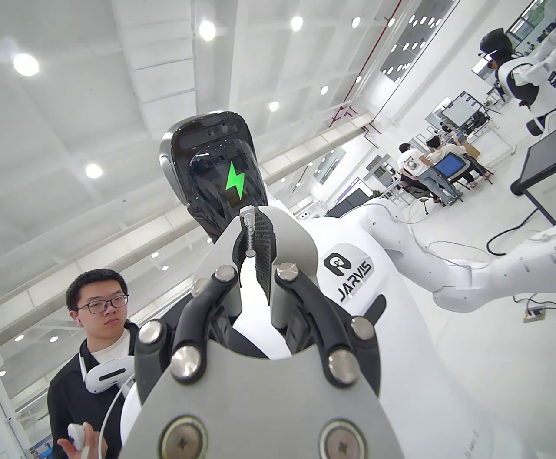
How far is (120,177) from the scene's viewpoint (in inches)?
157.75

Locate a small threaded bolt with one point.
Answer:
[248,227]

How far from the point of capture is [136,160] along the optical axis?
399.4 cm

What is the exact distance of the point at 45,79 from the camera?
2.44 meters

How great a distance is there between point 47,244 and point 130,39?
374.3cm

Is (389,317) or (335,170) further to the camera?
(335,170)

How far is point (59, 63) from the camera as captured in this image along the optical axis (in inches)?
95.45

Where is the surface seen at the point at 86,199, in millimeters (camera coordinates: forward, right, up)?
(3798, -3382, 392)

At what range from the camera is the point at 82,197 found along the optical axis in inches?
146.88

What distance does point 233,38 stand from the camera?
3.34 meters

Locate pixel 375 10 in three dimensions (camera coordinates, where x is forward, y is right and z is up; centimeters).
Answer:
(454.6, 255.5, 500.6)

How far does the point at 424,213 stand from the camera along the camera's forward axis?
11.847 feet

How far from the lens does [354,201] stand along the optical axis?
3.91 metres

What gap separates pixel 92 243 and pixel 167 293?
227.8 centimetres

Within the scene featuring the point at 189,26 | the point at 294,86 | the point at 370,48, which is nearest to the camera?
the point at 189,26

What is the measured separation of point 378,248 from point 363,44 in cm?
723.7

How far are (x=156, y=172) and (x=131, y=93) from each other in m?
1.58

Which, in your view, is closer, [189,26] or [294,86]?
[189,26]
